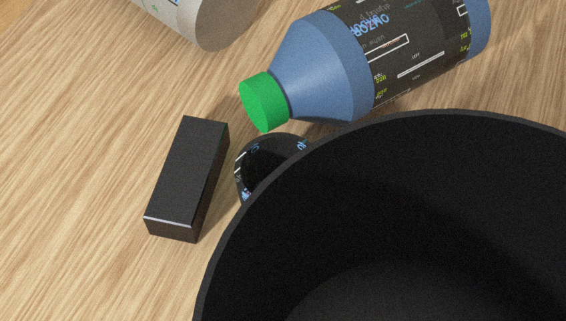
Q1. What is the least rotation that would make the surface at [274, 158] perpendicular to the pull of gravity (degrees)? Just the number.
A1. 86

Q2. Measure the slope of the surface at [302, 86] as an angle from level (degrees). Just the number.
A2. 51

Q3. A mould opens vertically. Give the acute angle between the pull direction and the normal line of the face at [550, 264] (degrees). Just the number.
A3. 81

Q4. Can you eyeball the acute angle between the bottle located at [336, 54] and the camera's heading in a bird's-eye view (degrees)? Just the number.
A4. 57

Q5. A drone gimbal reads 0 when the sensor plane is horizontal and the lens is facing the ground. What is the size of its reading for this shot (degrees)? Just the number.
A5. 33

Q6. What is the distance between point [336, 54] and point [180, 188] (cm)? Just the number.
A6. 10

